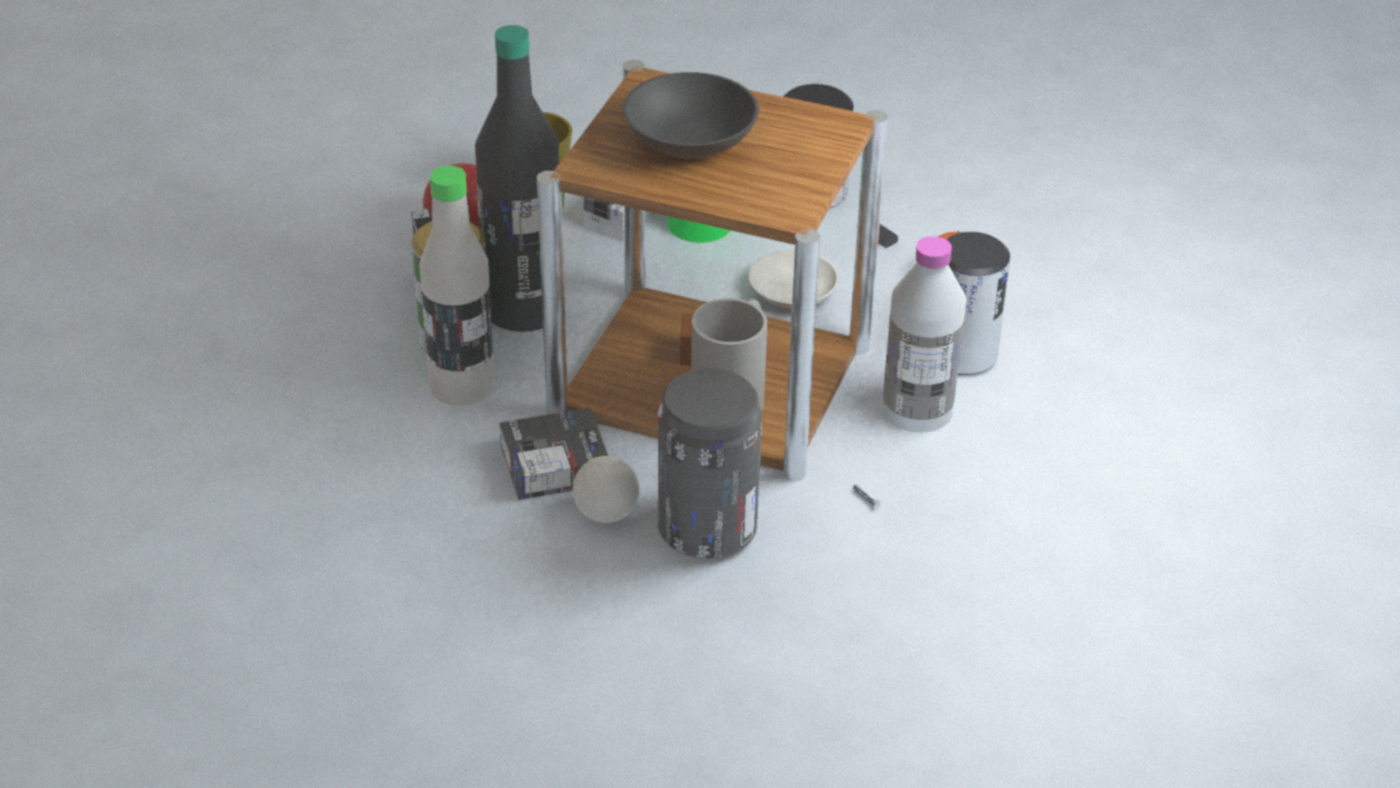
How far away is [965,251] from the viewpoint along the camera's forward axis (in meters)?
2.008

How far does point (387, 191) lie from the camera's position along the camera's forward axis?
228.1cm

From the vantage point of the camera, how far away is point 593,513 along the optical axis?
1877 mm

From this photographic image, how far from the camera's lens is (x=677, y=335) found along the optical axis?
2.085m

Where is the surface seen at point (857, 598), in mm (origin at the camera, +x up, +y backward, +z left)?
(-169, -1839, -130)

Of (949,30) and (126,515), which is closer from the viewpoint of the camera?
(126,515)

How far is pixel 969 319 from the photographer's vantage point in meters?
2.019

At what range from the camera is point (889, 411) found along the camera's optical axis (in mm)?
2005

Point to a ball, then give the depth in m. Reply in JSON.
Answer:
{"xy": [606, 489], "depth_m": 1.866}

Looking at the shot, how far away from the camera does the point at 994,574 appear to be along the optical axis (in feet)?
6.112

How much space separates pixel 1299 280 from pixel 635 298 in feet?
2.143

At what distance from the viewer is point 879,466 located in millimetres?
1965

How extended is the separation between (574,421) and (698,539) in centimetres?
18.4

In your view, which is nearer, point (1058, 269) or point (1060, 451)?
point (1060, 451)

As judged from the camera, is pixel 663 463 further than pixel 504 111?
No

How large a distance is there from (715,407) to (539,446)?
0.687 feet

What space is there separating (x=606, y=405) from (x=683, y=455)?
8.77 inches

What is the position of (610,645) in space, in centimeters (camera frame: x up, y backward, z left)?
(-20.3, -179.4, 7.2)
